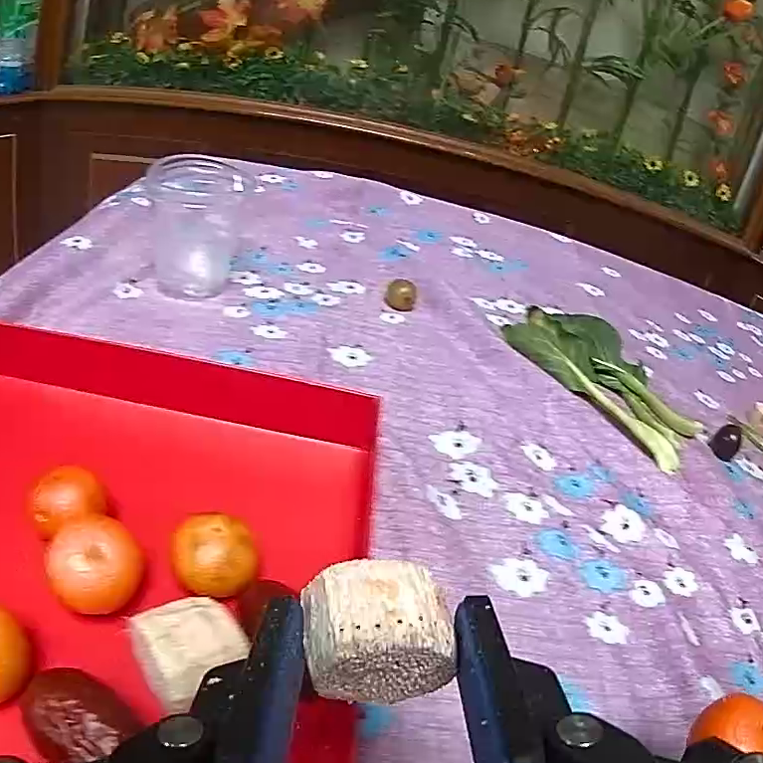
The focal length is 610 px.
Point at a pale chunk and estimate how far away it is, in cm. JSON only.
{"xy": [379, 634], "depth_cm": 10.7}
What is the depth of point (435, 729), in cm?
20.6
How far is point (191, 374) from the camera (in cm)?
29.3
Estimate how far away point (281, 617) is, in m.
0.111
